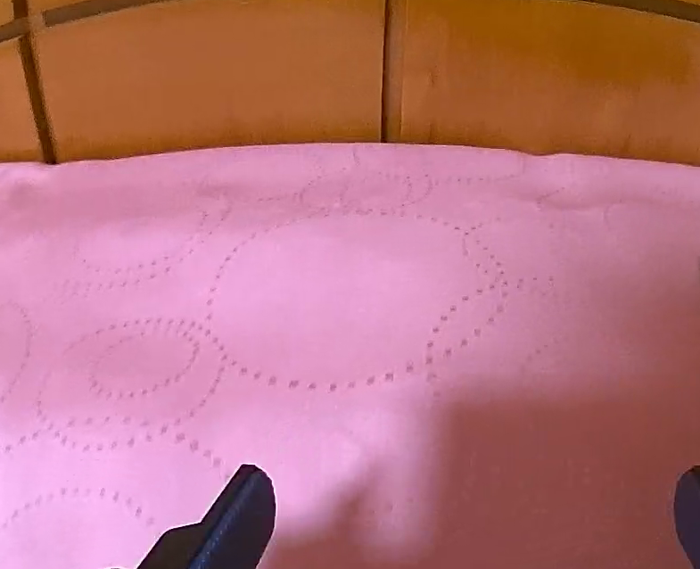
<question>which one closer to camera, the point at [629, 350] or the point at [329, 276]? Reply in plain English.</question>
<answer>The point at [629, 350] is closer to the camera.</answer>
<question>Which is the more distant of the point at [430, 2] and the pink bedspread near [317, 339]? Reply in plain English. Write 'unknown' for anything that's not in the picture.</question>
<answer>The point at [430, 2] is further.</answer>
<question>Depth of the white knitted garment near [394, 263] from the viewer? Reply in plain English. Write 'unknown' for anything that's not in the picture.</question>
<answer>unknown</answer>
